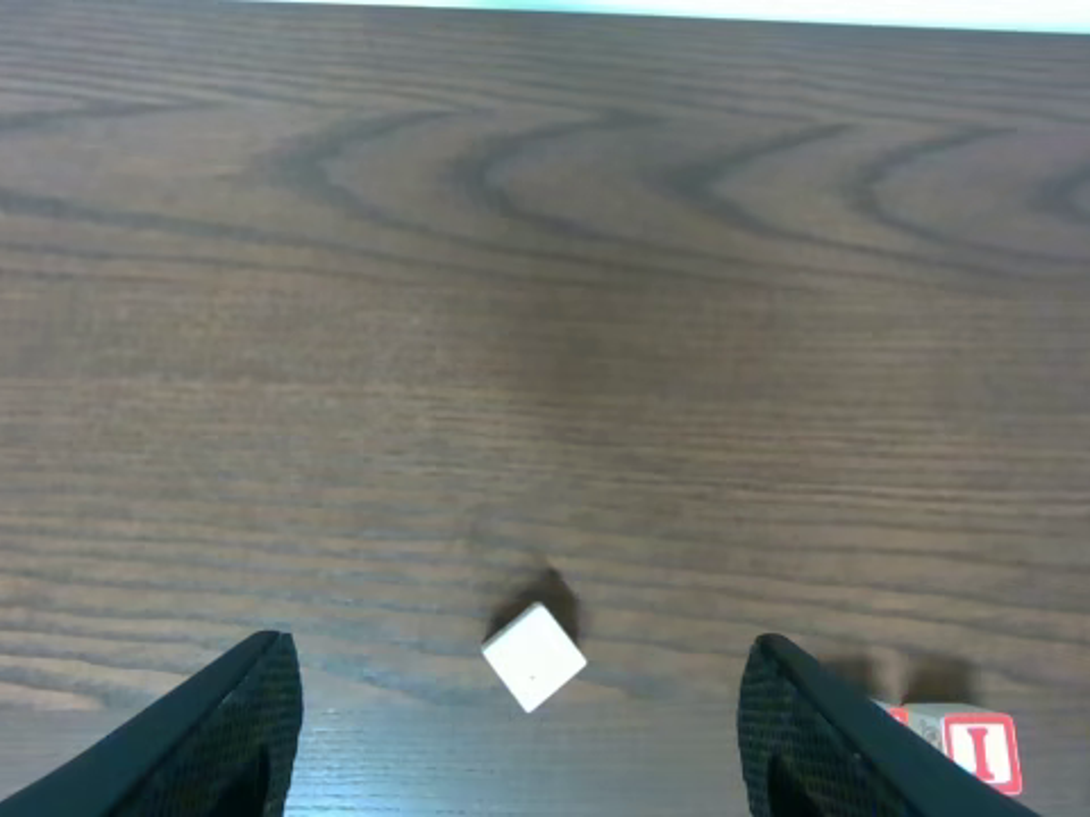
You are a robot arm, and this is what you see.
- Any idea how wide the plain pale cube @ x=537, y=659 is?
- Best guess: 3.0 cm.
- i need the depth for the block @ x=970, y=734
- Close to 29.3 cm.
- the depth at the plain pale cube @ x=537, y=659?
- The plain pale cube @ x=537, y=659 sits about 29.1 cm away.
